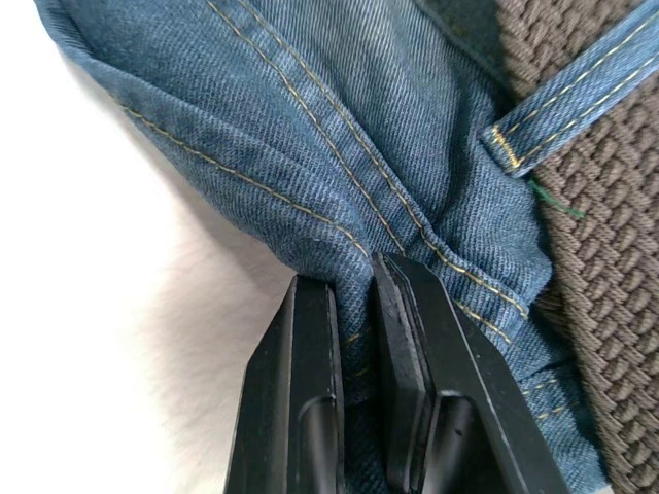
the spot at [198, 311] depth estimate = 5.4 inches
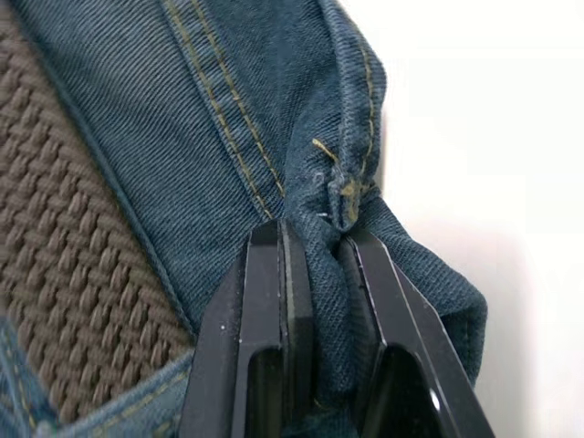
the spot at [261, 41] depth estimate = 4.2 inches
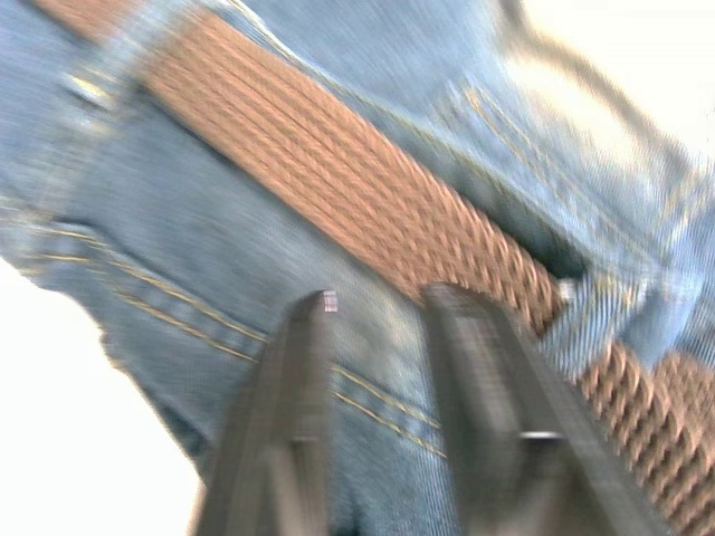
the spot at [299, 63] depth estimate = 4.5 inches
